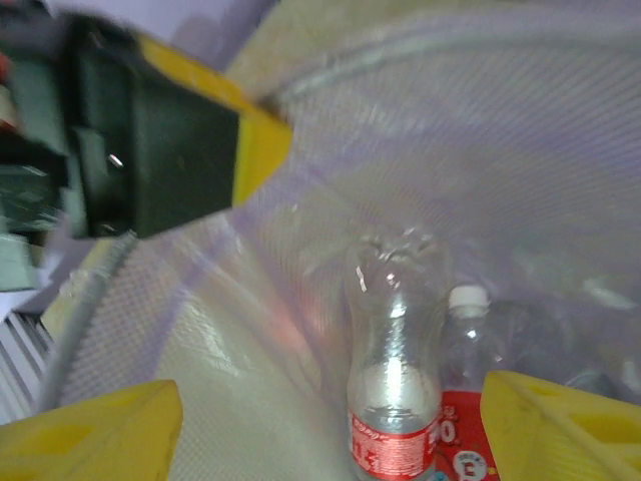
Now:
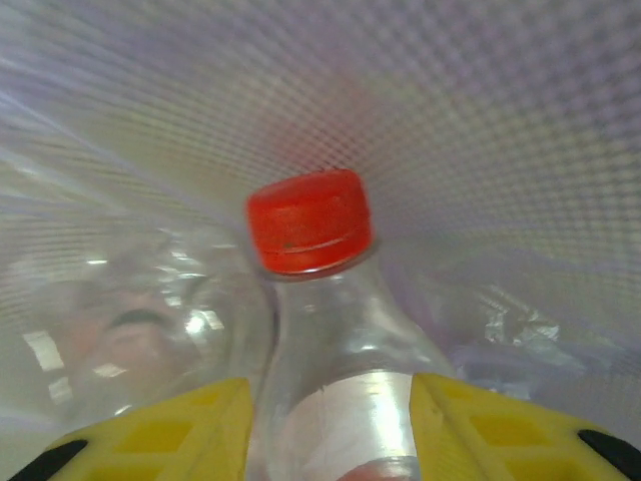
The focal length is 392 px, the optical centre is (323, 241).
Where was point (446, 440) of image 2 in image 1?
on the gripper
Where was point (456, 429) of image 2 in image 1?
on the gripper
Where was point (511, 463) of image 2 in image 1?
on the gripper
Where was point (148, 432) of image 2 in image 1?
on the gripper
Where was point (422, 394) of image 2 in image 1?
on the gripper
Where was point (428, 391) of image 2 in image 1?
on the gripper
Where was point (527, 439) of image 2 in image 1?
on the gripper
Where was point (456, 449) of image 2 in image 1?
on the gripper
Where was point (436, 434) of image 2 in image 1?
on the gripper
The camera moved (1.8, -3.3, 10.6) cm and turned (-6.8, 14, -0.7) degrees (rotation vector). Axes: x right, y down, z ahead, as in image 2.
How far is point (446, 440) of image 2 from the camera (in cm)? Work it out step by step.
Match in image 1: it moves with the camera, so can't triangulate
Depth by eye ≈ 6.8 cm
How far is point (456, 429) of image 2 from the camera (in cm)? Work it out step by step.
Match in image 1: it moves with the camera, so can't triangulate
Depth by eye ≈ 6.5 cm
